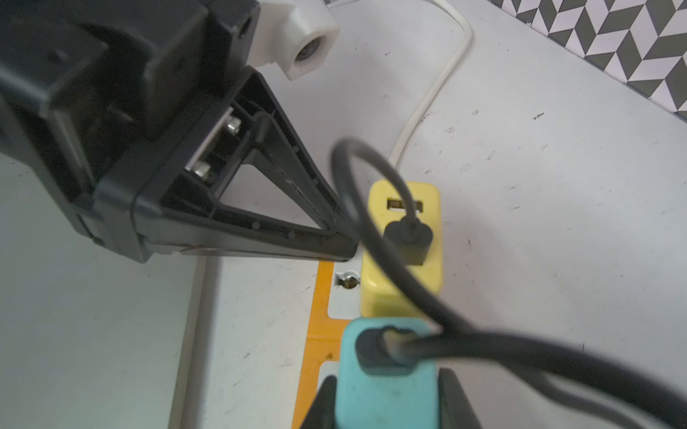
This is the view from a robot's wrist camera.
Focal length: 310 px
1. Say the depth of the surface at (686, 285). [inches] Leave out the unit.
6.8
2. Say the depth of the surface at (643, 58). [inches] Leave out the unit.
11.0
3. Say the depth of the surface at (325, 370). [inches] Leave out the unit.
4.9
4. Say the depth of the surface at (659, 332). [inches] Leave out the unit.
6.2
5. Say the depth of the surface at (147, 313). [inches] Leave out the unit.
6.4
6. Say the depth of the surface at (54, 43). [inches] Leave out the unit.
3.1
